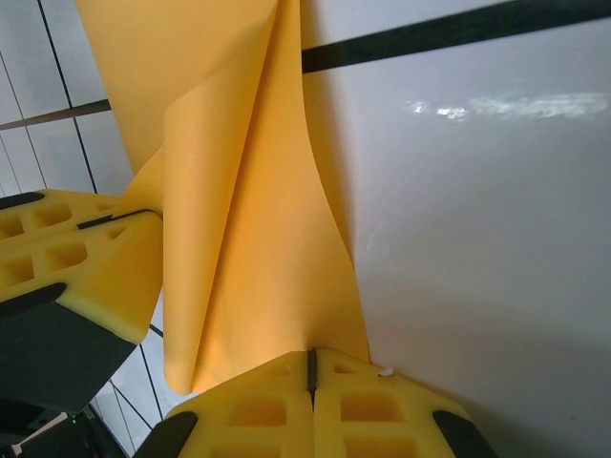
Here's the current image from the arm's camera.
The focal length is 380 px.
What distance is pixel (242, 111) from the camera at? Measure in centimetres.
7.3 centimetres from the camera.
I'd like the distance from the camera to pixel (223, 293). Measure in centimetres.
I'd estimate 11.0 centimetres.
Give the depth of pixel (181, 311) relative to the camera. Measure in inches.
Estimated at 4.3 inches.
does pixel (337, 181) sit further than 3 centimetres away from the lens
yes
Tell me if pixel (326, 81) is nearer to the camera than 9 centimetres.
yes
